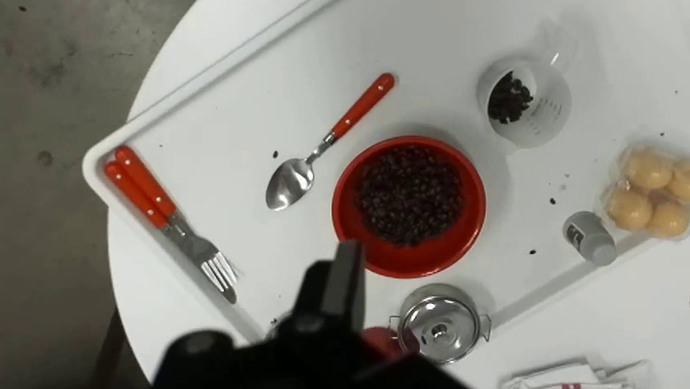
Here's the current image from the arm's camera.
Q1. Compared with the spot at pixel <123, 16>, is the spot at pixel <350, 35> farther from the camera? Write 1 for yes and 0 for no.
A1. 0

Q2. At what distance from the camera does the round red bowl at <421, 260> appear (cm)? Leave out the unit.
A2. 69.5

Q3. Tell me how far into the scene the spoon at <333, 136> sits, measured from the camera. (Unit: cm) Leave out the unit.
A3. 66.7

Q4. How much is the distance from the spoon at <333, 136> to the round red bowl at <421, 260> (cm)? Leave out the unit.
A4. 17.5

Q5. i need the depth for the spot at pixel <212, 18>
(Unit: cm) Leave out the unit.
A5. 62.9

